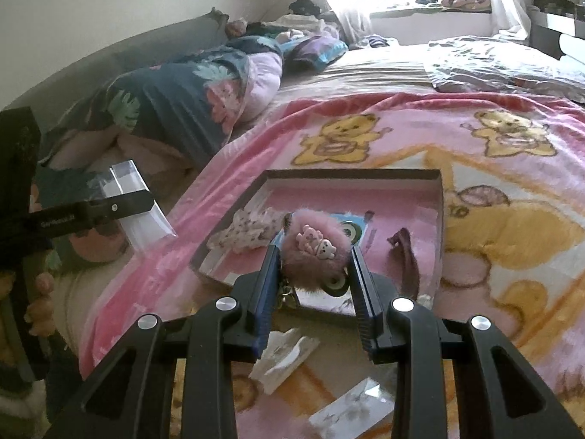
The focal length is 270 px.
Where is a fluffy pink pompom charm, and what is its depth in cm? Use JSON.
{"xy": [315, 248], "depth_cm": 10.8}
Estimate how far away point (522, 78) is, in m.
0.591
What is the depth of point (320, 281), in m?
0.107
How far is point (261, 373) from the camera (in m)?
0.193
